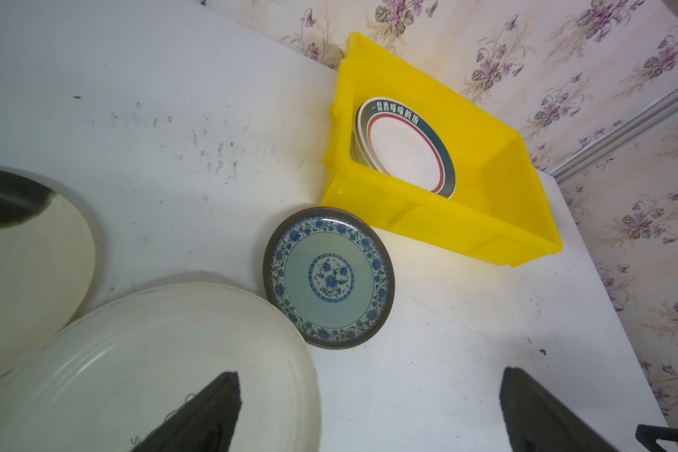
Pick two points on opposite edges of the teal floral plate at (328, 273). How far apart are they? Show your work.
Physical size ≈ 15.1 cm
Edge pixels: (282, 223), (379, 329)
Apparent size = √((379 - 282)² + (329 - 223)²) = 144 px
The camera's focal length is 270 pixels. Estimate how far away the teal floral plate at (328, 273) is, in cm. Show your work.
Depth = focal length × physical size / apparent size = 270 × 15.1 / 144 = 28.3 cm
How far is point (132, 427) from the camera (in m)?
0.187
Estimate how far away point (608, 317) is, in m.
0.581
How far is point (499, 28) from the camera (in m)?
0.504
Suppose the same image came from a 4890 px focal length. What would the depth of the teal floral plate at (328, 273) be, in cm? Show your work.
Depth = focal length × physical size / apparent size = 4890 × 15.1 / 144 = 512.8 cm
